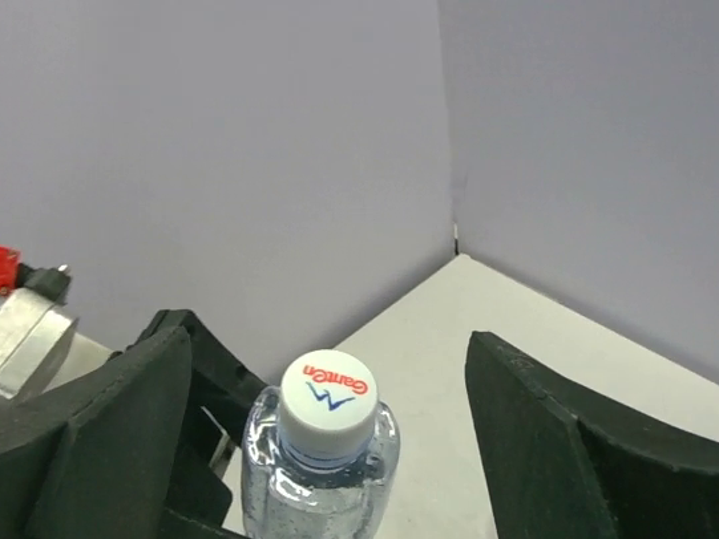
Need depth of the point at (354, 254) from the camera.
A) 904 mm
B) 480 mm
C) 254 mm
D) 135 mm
A
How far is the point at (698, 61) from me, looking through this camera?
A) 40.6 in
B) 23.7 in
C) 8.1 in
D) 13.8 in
B
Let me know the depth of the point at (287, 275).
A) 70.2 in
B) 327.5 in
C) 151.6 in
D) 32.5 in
D
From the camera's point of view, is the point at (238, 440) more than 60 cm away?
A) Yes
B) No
B
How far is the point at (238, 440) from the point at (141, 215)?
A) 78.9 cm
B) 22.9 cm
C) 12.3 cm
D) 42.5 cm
D
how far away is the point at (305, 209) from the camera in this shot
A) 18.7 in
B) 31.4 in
B
